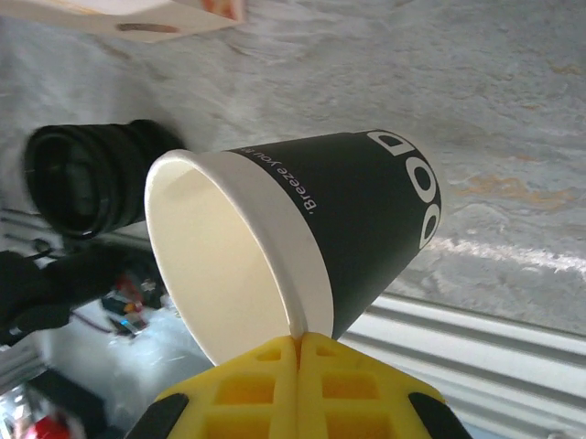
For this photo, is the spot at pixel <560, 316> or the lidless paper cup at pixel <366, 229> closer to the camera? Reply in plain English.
When the spot at pixel <560, 316> and the lidless paper cup at pixel <366, 229> are compared by distance to the camera, the closer is the lidless paper cup at pixel <366, 229>.
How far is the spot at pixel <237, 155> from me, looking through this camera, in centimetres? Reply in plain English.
The spot at pixel <237, 155> has a depth from the camera of 10 centimetres.
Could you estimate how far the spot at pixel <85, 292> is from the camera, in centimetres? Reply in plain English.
The camera is separated from the spot at pixel <85, 292> by 41 centimetres.
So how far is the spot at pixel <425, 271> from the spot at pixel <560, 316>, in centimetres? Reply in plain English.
As the crow flies, the spot at pixel <425, 271> to the spot at pixel <560, 316> is 8 centimetres.
